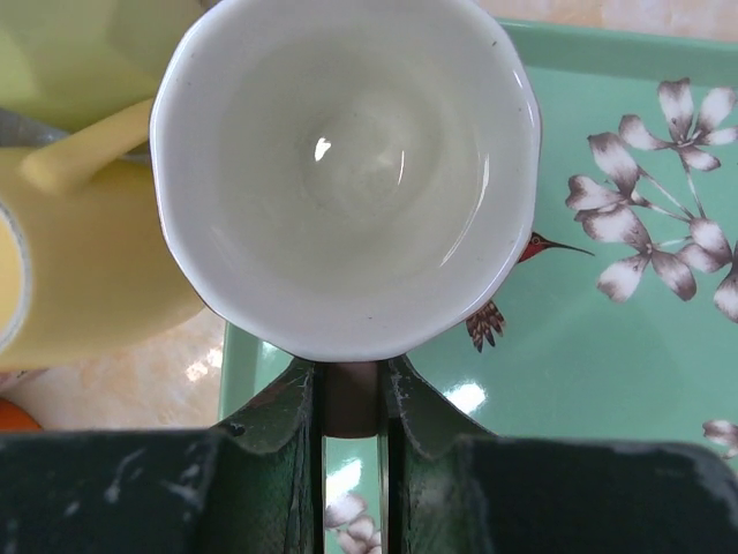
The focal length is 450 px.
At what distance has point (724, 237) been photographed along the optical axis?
0.659ft

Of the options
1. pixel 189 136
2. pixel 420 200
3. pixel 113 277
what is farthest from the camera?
pixel 113 277

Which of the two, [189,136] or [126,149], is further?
[126,149]

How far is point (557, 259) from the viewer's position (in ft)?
0.675

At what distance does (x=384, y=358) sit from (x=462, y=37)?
7.0 cm

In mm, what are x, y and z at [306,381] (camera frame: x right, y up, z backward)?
(-14, -22, -99)

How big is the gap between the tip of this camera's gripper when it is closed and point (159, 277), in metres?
0.080

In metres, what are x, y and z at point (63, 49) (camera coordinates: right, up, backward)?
(-0.086, 0.066, -0.127)

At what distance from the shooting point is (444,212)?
0.359ft

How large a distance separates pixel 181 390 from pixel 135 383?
0.024 meters

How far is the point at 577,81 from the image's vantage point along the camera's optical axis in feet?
0.648

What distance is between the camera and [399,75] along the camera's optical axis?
0.344 ft

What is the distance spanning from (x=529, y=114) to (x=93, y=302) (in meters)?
0.134

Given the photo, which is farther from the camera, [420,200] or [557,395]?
[557,395]

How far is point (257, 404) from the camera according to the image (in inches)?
3.45

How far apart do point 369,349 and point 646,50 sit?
0.611 ft

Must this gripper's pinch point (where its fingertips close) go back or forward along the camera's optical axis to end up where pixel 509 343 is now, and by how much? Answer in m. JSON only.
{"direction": "forward", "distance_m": 0.062}

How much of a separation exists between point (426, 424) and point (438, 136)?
6.8 centimetres

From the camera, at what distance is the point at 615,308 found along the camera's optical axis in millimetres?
207

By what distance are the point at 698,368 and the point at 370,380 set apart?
179 mm

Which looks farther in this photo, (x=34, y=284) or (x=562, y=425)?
(x=562, y=425)

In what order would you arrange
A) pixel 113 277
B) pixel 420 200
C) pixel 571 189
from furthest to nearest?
pixel 571 189 → pixel 113 277 → pixel 420 200

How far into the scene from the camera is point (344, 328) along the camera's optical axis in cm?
10.3

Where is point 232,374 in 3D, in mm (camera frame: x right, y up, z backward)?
(-66, -45, -218)

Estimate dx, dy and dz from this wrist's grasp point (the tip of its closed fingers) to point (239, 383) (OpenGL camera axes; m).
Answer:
(-0.059, -0.030, -0.071)

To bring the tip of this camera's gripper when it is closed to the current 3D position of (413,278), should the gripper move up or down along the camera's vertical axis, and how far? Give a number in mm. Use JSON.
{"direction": "up", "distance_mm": 21}

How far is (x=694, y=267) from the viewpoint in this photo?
203 millimetres
